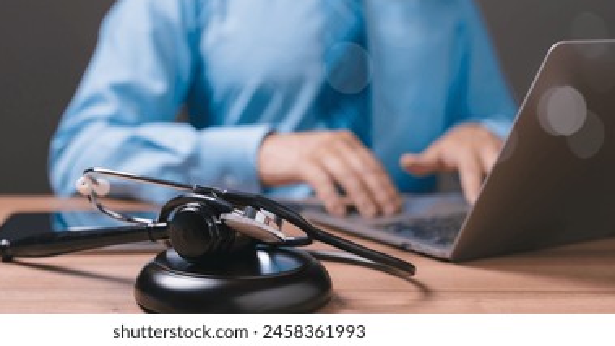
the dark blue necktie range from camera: 1.63 m.
